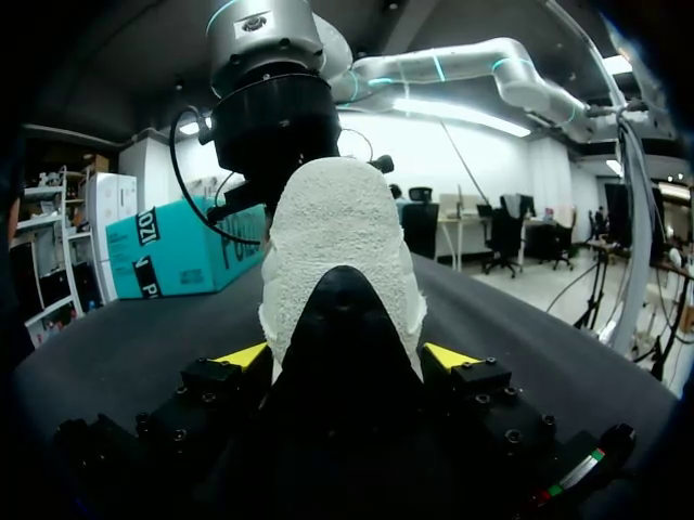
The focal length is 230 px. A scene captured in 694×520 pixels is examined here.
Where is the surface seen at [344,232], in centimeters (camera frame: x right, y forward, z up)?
(-0.1, 8.3, 1.2)

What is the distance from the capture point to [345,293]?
0.08 m

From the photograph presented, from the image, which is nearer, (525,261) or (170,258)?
(170,258)

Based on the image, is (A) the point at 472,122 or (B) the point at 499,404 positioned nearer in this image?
(B) the point at 499,404

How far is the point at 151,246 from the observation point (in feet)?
0.95

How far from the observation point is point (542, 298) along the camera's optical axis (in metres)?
1.77

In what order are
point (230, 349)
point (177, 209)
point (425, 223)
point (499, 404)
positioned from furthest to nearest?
point (425, 223)
point (177, 209)
point (230, 349)
point (499, 404)

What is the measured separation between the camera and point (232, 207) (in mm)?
149

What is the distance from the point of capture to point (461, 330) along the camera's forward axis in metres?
0.17

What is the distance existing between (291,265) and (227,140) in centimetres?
6.9

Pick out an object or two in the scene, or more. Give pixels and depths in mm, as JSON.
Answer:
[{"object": "shoe", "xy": [338, 232], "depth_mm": 83}]

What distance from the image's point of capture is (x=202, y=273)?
1.037ft

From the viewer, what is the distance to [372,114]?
9.543 ft

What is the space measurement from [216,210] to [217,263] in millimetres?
223

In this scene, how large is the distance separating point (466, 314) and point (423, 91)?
3598mm

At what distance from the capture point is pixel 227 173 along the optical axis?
2874 mm

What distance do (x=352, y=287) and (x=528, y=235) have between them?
4.60 m

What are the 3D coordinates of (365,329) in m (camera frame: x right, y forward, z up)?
(0.006, 0.074, -0.021)
